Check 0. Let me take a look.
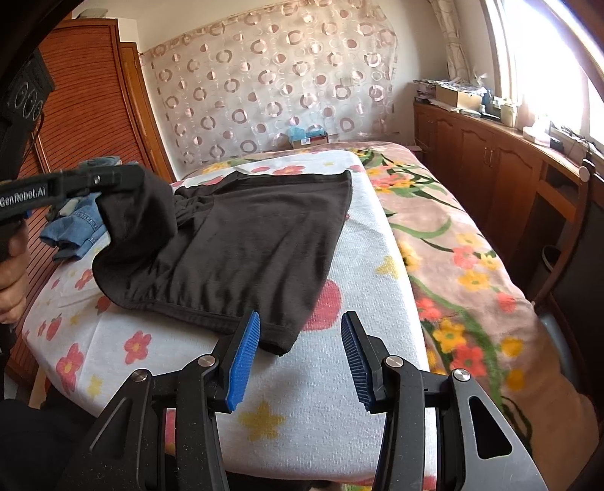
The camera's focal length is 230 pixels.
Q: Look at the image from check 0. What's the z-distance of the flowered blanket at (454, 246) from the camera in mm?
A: 580 mm.
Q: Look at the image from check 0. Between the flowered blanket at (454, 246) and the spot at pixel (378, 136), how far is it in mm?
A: 1725 mm.
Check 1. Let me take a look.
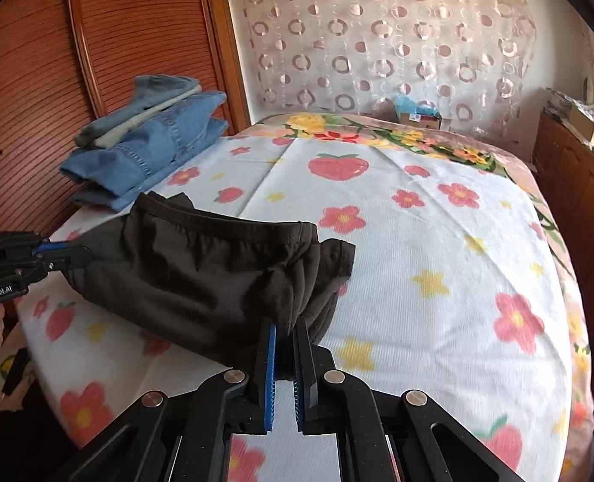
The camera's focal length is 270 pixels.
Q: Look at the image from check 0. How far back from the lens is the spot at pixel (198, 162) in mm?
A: 2166 mm.
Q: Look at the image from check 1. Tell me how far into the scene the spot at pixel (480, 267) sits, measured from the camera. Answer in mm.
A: 252 mm.
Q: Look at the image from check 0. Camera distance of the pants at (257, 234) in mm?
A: 250 mm.
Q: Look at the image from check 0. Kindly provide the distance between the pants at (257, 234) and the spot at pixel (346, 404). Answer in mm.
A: 184 mm.
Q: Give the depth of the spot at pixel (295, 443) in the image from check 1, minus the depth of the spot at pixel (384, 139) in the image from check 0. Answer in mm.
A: -1826 mm.
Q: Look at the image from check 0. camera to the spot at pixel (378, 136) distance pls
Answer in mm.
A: 1962 mm.
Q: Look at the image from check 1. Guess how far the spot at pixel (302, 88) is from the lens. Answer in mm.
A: 1896 mm.
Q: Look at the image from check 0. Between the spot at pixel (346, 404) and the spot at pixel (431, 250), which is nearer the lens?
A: The spot at pixel (346, 404).
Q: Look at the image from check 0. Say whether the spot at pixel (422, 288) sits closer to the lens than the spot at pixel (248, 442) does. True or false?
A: False.
